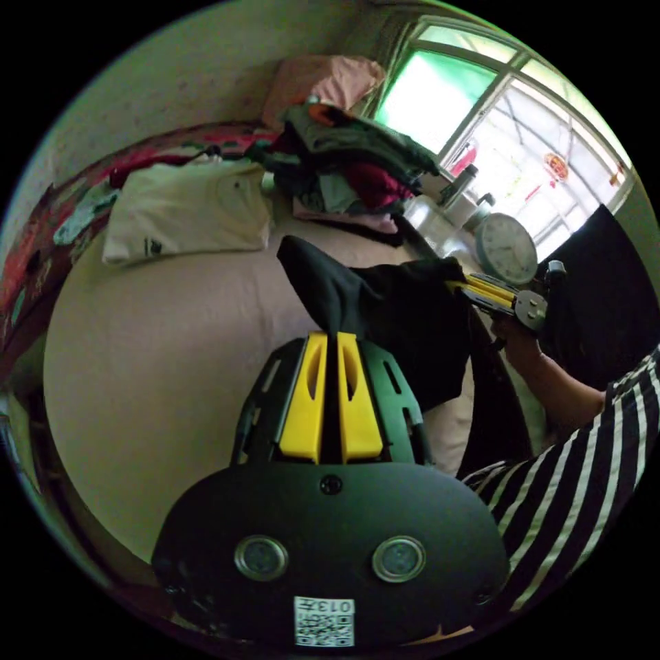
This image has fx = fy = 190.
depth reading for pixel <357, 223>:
44.1 cm
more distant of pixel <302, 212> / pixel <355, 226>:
Pixel <355, 226>
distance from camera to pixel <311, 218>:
41.8 cm
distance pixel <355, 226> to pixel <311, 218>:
11.9 cm
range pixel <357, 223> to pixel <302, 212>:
14.3 cm
